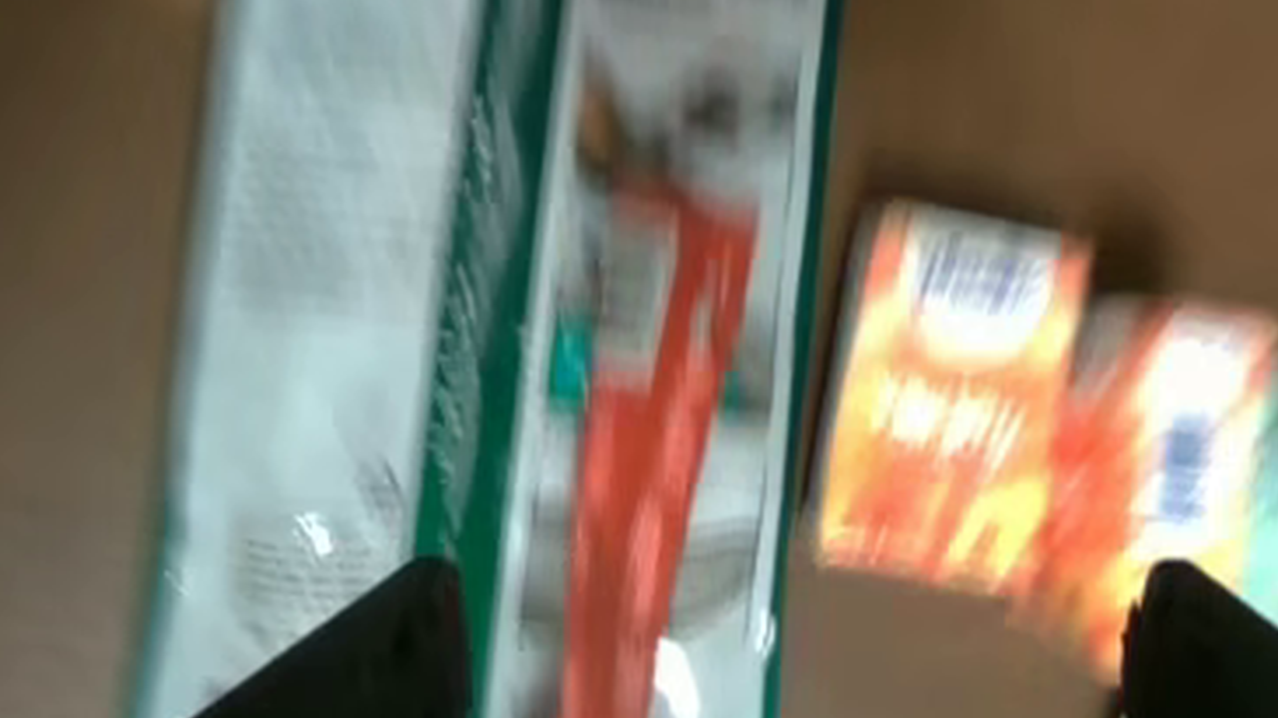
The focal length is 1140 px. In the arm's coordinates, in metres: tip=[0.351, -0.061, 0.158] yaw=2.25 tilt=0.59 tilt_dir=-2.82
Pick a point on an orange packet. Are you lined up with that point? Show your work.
Orange packet: at (971, 281)
Going straight down, the gripper lands at: (617, 434)
Offset right in the image ≈ 0.075 m
Offset up in the image ≈ 0.034 m
Image right, in the arm's axes = (cos(yaw), sin(yaw)) = (cos(2.25), sin(2.25)) = (-0.628, 0.778)
Image up, in the arm's axes = (-sin(yaw), cos(yaw)) = (-0.778, -0.628)
Move = offset right × image right + offset up × image up = 0.075 × (-0.628, 0.778) + 0.034 × (-0.778, -0.628) = (-0.074, 0.037) m
New position = tip + move = (0.351, -0.061) + (-0.074, 0.037) = (0.277, -0.024) m
Distance to move = √((-0.074)² + 0.037²) = 0.083 m
Lined up (within 0.02 m)? 0.083 ≥ 0.02, so no
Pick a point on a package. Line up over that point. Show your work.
Package: at (1181, 362)
Going straight down, the gripper lands at: (617, 434)
Offset right in the image ≈ 0.113 m
Offset up in the image ≈ 0.018 m
Image right, in the arm's axes = (cos(yaw), sin(yaw)) = (cos(2.25), sin(2.25)) = (-0.628, 0.778)
Image up, in the arm's axes = (-sin(yaw), cos(yaw)) = (-0.778, -0.628)
Move = offset right × image right + offset up × image up = 0.113 × (-0.628, 0.778) + 0.018 × (-0.778, -0.628) = (-0.085, 0.077) m
New position = tip + move = (0.351, -0.061) + (-0.085, 0.077) = (0.266, 0.016) m
Distance to move = √((-0.085)² + 0.077²) = 0.115 m
Lined up before moving (within 0.02 m)? 0.115 ≥ 0.02, so no
